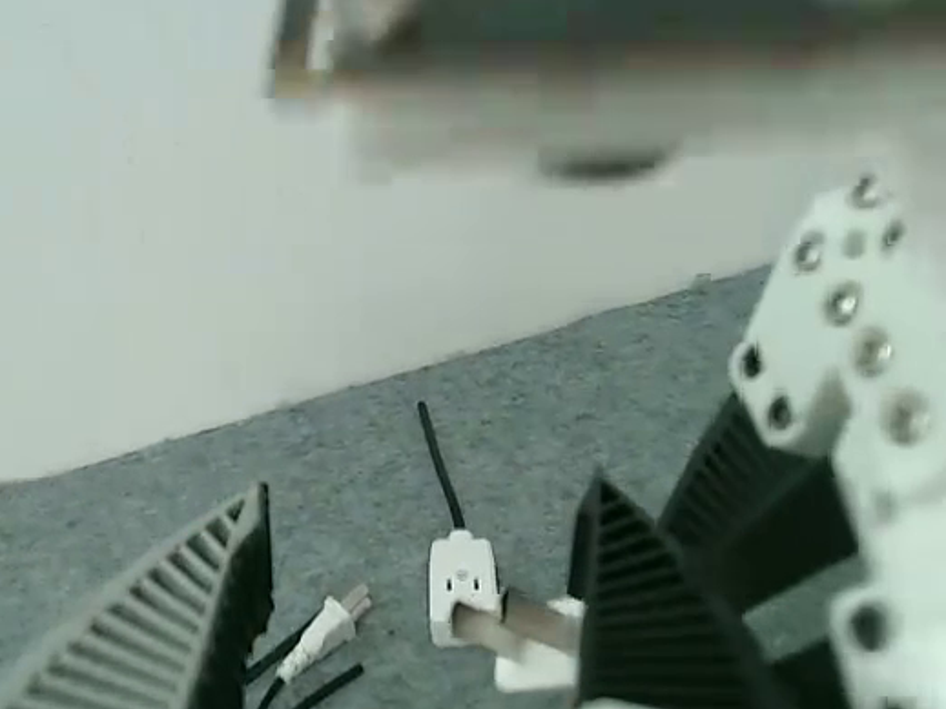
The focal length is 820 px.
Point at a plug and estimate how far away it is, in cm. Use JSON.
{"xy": [332, 626], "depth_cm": 35.7}
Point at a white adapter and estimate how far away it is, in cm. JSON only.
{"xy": [462, 569], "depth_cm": 37.2}
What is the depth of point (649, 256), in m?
0.574
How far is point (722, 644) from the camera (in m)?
0.087
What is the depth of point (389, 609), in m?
0.384
